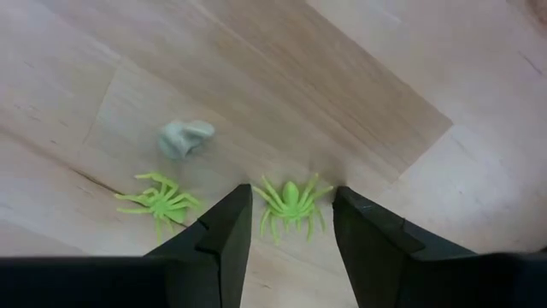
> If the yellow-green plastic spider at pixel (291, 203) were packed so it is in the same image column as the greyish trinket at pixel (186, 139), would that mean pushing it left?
yes
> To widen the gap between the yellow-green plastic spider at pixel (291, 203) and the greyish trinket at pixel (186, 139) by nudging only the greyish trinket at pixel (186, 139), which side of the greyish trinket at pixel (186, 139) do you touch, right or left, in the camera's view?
right
